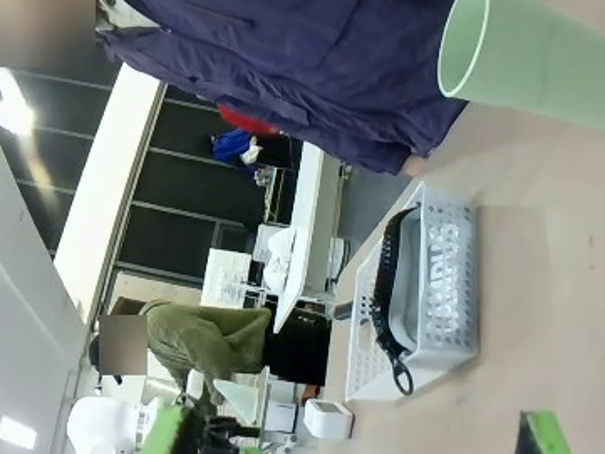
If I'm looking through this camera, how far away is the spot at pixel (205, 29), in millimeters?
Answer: Somewhere near 784 millimeters.
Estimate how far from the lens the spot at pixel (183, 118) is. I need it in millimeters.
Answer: Maybe 5577 millimeters.
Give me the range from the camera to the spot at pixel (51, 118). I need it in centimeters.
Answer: Around 503.6 centimeters.
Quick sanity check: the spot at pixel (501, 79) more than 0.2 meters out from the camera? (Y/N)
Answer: Y
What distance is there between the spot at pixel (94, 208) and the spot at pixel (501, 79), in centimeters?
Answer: Best guess: 515.3 centimeters.
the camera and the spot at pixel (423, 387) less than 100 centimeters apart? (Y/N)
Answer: Y
